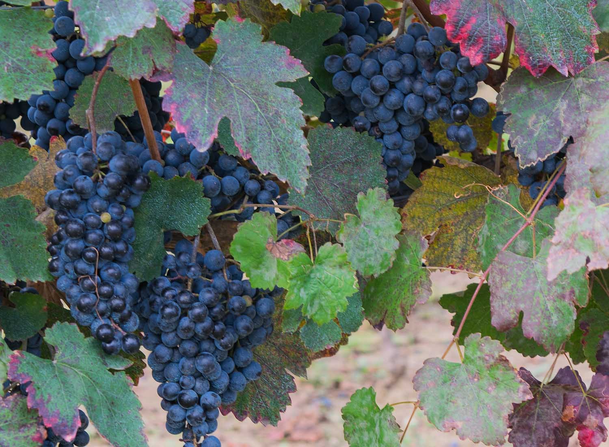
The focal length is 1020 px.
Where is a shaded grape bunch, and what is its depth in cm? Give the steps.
Position in the image: (97, 236)
Endpoints: (88, 133), (104, 351)
Apparent size = √((104 - 88)² + (351 - 133)²) = 219 px
Actual size ≈ 15.7 cm
Distance from the camera = focal length · actual size / apparent size = 1020 · 15.7 / 219 = 73.1 cm
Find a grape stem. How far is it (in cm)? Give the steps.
Position in the image: (145, 119)
Endpoints: (133, 79), (157, 161)
Apparent size = √((157 - 133)² + (161 - 79)²) = 85 px
Actual size ≈ 6.5 cm
Distance from the camera = focal length · actual size / apparent size = 1020 · 6.5 / 85 = 78.0 cm
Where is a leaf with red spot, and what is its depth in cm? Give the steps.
Position in the image: (243, 100)
Endpoints: (184, 45), (308, 175)
Apparent size = √((308 - 184)² + (175 - 45)²) = 180 px
Actual size ≈ 12.9 cm
Distance from the camera = focal length · actual size / apparent size = 1020 · 12.9 / 180 = 73.1 cm
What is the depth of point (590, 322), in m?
0.876
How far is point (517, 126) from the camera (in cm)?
80.1
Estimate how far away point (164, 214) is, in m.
0.784
